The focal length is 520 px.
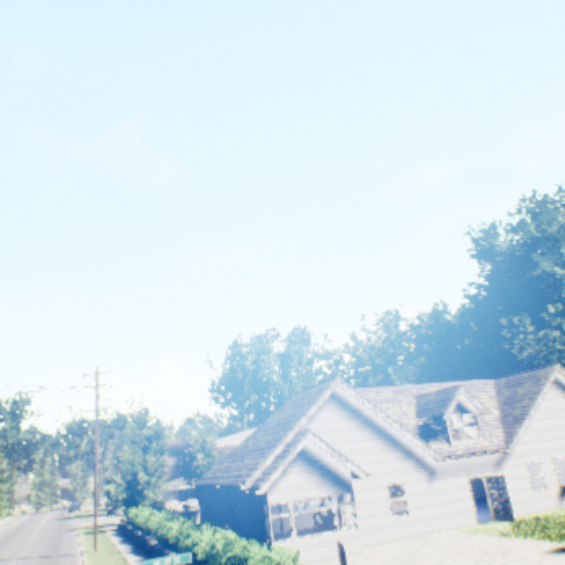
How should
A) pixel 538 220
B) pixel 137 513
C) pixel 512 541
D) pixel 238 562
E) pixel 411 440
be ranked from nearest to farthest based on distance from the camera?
1. pixel 238 562
2. pixel 512 541
3. pixel 411 440
4. pixel 137 513
5. pixel 538 220

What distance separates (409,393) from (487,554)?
45.2ft

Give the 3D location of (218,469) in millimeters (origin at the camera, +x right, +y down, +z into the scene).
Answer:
(-3623, 10722, 29938)

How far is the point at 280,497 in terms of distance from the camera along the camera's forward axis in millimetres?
22713

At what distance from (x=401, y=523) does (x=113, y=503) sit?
58.3 metres

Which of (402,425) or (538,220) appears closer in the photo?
(402,425)

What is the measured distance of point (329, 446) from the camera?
930 inches

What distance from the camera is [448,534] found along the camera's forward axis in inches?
981

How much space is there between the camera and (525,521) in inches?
1013

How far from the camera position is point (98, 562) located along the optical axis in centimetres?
2900

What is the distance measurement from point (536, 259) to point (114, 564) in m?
60.6

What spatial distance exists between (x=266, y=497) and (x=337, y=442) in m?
4.81

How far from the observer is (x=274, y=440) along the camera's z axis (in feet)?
83.0

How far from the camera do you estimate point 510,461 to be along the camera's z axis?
28869 millimetres

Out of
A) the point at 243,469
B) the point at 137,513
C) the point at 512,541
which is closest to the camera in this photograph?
the point at 512,541

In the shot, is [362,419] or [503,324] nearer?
[362,419]

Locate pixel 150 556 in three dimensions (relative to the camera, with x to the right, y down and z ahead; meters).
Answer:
(-7.28, 15.13, 29.03)

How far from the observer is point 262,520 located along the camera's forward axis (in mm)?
23140

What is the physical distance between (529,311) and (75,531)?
6117 cm

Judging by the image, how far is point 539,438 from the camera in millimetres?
30106

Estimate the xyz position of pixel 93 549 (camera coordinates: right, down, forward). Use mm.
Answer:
(-12596, 17851, 35077)

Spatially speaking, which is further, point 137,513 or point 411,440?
point 137,513

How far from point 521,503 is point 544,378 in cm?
753
